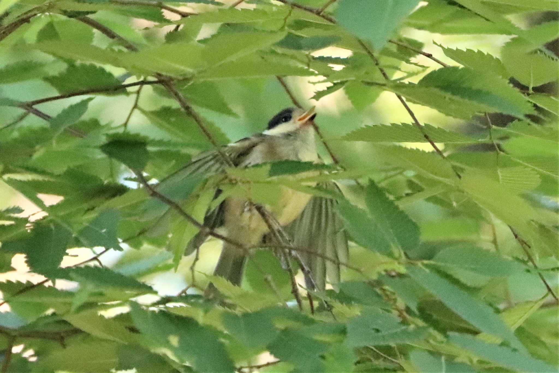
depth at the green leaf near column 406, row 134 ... 50cm.
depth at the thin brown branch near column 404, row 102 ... 52cm.
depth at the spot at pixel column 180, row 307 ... 45cm.
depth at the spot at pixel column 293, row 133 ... 78cm.
